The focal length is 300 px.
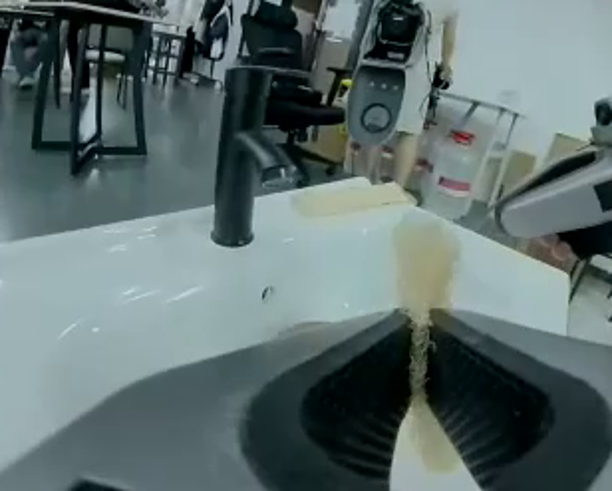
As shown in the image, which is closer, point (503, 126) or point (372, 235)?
point (372, 235)

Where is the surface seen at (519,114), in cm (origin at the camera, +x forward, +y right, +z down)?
(155.4, 143.2, -86.9)

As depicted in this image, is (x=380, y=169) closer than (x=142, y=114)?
No

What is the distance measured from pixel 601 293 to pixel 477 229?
3.649 ft

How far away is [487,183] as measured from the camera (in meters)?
1.999

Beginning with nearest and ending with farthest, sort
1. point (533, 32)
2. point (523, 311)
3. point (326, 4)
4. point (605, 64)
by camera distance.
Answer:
point (523, 311) → point (605, 64) → point (533, 32) → point (326, 4)

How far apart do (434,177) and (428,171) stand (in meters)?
0.114

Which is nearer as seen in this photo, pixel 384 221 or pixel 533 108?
pixel 384 221

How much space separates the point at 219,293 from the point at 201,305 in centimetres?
2.1

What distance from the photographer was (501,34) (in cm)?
167.0

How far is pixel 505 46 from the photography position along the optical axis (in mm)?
1686

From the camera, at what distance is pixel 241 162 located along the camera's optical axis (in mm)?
291

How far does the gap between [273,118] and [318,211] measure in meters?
1.496

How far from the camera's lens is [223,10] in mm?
4047

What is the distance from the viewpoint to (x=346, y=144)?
2228mm

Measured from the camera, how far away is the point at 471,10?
5.787 ft

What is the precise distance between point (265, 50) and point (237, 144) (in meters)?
1.523

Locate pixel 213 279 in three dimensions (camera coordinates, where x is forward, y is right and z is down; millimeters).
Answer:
(309, -89, 33)

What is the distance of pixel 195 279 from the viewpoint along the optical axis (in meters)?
0.302

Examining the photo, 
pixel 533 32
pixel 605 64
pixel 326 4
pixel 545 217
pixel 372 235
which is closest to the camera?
pixel 545 217

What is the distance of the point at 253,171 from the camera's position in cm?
30.7

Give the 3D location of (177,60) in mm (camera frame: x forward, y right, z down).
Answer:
(4368, -2248, -2757)

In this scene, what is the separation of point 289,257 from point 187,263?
10.9 centimetres
